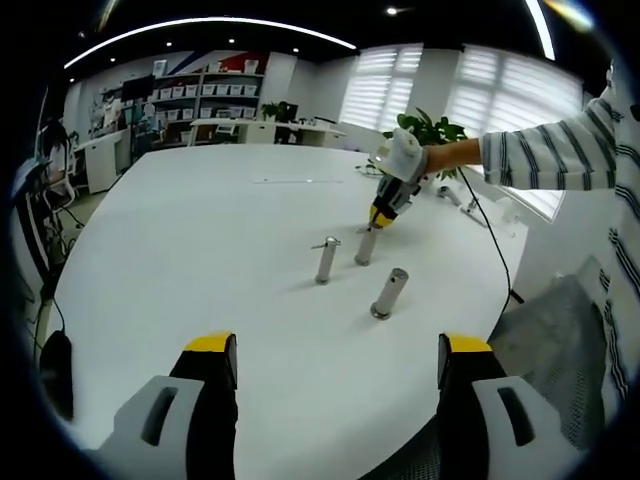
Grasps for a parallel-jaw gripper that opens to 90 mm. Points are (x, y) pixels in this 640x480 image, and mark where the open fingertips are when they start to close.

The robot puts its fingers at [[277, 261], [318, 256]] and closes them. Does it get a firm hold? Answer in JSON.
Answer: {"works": false, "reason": "finger_hits_object"}

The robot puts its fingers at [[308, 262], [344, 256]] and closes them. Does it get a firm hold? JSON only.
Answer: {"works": true}

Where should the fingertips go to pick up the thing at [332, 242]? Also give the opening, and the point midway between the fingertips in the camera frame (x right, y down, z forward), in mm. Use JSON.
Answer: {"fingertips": [[312, 258], [342, 261]], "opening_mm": 37, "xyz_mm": [-8, 19, 255]}

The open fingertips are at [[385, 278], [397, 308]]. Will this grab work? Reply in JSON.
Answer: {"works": true}

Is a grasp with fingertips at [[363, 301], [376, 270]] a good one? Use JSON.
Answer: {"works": false, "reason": "slips"}

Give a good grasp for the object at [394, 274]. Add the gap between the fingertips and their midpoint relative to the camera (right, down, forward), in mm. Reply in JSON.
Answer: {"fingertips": [[370, 291], [408, 296]], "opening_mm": 48, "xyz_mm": [63, 56, 229]}

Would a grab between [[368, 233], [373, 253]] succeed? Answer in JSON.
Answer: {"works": true}

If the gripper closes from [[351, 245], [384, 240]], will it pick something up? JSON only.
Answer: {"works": true}

